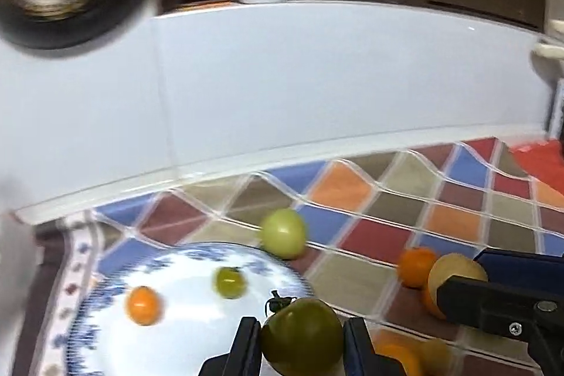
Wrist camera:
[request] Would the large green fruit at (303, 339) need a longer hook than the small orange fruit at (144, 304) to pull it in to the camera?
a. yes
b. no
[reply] b.
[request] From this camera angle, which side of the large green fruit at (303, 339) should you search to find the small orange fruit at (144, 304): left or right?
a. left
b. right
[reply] a.
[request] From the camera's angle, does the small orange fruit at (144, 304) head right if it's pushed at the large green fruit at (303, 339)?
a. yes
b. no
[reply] a.
